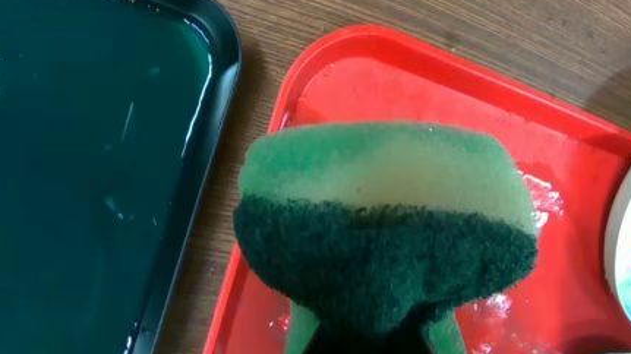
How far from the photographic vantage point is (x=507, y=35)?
269mm

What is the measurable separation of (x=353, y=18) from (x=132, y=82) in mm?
110

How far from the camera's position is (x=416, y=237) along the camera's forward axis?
0.072 meters

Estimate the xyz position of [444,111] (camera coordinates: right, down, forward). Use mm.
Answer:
(73, -37, 262)

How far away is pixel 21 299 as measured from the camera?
21.9cm

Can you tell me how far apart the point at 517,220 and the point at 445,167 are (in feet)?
0.050

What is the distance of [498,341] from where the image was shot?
11.88 inches

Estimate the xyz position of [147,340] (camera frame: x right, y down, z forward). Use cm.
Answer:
(-7.6, 7.4, 22.9)

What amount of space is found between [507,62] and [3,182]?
260 millimetres

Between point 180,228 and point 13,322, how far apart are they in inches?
3.09

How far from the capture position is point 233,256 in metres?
0.229

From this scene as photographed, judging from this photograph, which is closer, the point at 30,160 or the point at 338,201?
the point at 338,201

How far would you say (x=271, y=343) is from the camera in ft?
0.842

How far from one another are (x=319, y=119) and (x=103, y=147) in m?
0.099

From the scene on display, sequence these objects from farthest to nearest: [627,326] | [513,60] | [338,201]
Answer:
[627,326]
[513,60]
[338,201]

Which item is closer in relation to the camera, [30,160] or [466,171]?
[466,171]

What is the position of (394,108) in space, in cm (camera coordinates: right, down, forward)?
(4.3, -3.7, 25.3)

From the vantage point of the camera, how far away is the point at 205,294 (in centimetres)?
24.4

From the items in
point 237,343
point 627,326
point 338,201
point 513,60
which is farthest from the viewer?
point 627,326

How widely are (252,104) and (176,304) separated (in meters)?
0.104

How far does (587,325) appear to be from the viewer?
324 millimetres

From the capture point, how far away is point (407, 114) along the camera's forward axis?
25.6cm
